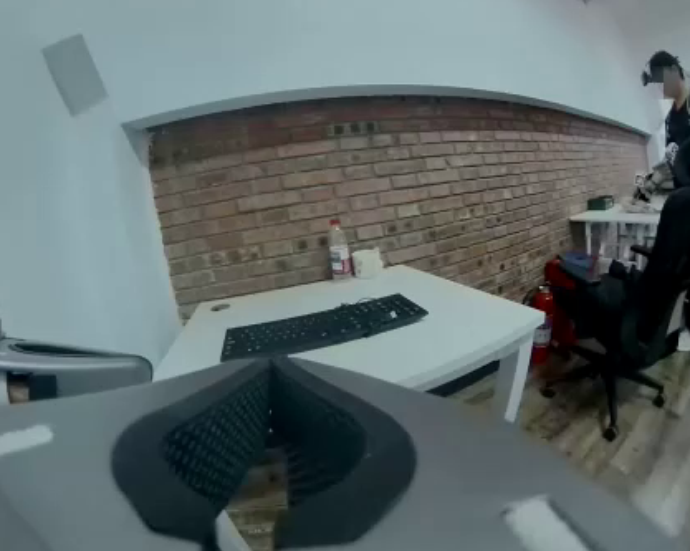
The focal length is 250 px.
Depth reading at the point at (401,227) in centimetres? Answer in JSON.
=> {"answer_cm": 101.4}
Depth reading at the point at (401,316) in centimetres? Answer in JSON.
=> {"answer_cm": 55.5}
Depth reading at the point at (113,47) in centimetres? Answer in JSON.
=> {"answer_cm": 35.7}
